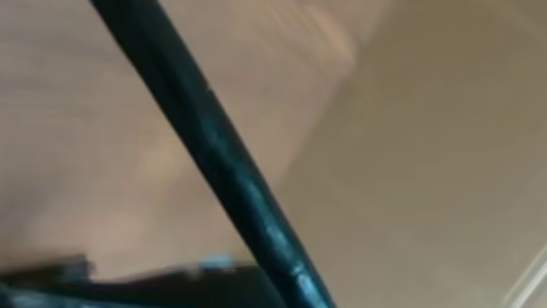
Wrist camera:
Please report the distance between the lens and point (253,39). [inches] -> around 29.8 inches
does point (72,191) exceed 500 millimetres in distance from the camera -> yes
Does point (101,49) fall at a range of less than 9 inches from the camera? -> no
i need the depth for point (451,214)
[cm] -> around 97.5 centimetres
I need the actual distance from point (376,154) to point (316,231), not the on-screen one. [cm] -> around 17.1 centimetres
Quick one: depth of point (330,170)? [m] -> around 1.067 metres
